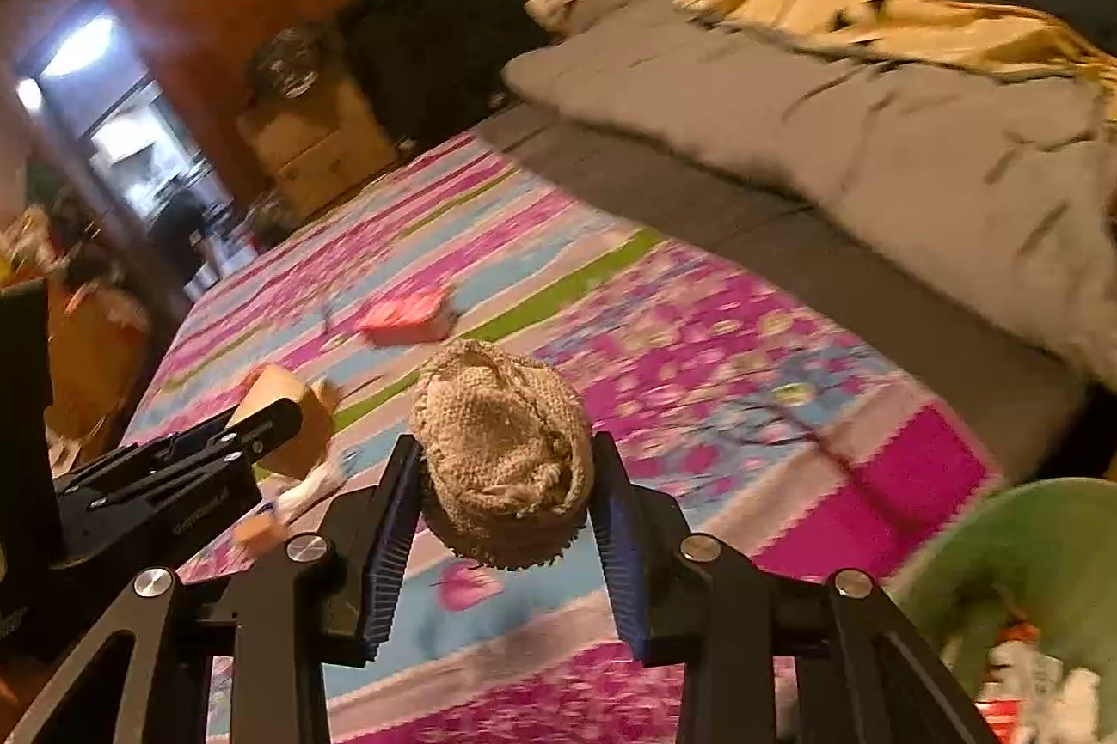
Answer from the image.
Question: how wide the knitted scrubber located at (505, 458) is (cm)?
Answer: roughly 4.0 centimetres

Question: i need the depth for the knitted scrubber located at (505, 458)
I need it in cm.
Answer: Approximately 10.8 centimetres.

